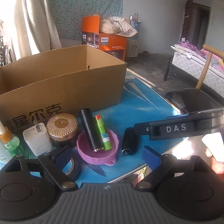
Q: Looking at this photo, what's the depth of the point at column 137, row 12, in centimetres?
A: 192.9 cm.
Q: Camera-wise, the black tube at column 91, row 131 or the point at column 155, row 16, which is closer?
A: The black tube at column 91, row 131.
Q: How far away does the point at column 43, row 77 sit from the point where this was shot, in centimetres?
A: 38.4 cm.
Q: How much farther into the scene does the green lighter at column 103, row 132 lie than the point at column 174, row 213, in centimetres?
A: 19.4 cm.
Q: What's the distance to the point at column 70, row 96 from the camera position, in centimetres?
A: 24.5 cm.
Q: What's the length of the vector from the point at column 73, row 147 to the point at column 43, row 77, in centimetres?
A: 28.8 cm.
